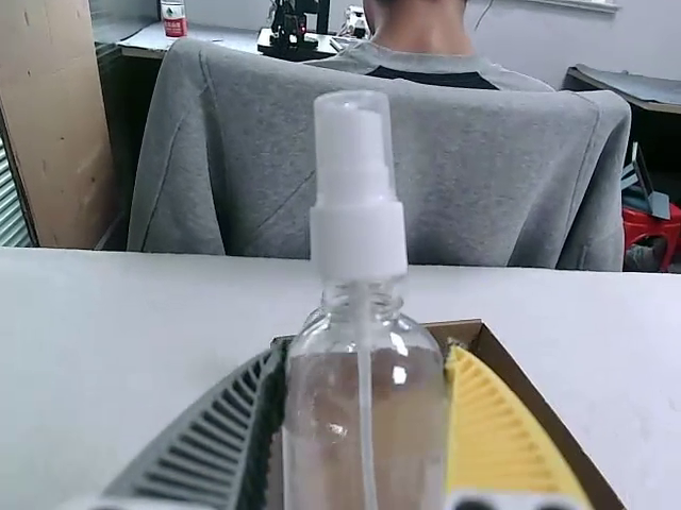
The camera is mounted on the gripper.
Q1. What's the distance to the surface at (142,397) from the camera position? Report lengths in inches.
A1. 14.4 inches

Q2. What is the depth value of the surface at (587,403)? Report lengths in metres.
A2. 0.407 metres

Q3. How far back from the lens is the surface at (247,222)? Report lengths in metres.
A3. 0.562 metres

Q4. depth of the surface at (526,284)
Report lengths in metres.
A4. 0.541 metres

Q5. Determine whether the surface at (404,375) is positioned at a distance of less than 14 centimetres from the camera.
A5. yep

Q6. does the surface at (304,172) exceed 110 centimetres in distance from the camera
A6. nope

